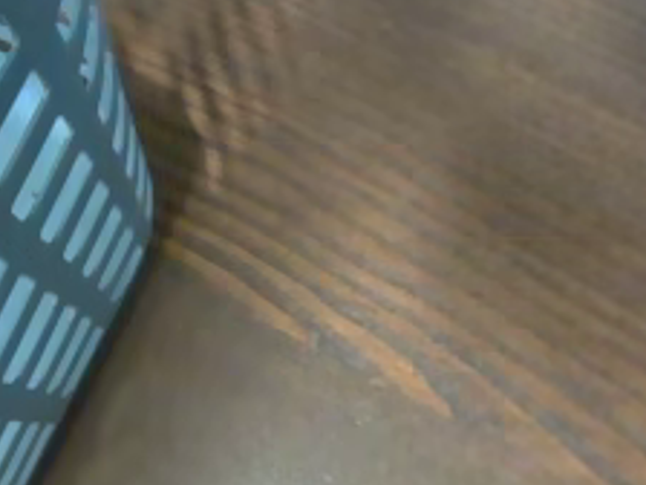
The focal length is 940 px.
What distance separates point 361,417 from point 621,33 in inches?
7.64

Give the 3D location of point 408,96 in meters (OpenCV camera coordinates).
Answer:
(0.036, -0.060, 0.396)

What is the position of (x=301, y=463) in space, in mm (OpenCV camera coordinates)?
(-8, 85, 358)

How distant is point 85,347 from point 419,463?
0.133 meters

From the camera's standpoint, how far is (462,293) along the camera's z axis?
0.372 m

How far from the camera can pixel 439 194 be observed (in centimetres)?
38.4

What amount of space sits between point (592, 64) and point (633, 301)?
10.2 cm

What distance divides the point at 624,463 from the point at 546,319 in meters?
0.062

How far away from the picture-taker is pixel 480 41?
15.79 inches

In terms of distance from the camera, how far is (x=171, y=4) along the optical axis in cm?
41.5

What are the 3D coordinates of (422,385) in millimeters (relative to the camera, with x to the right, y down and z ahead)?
(39, 56, 363)

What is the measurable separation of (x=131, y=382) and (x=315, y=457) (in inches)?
3.13

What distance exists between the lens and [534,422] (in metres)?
0.356

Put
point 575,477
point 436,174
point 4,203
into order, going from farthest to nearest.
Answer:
point 436,174 > point 575,477 > point 4,203

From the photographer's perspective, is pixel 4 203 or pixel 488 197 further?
pixel 488 197

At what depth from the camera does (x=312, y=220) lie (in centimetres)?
38.4

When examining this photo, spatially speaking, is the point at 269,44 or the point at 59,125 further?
the point at 269,44

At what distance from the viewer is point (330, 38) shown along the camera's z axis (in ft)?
1.331

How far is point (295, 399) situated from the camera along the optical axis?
36.5 centimetres

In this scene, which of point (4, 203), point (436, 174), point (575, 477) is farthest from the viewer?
point (436, 174)

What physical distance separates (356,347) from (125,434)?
0.097 m

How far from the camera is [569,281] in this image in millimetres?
370

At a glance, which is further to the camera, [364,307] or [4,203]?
[364,307]
